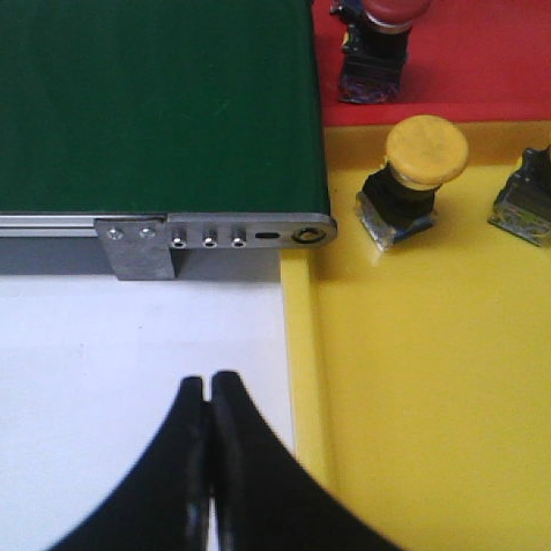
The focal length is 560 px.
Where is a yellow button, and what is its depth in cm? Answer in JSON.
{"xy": [425, 147], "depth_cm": 26.5}
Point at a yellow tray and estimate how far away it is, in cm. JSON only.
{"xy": [433, 347], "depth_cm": 30.2}
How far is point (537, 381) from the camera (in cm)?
29.2
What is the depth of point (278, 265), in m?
0.332
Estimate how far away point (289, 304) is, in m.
0.289
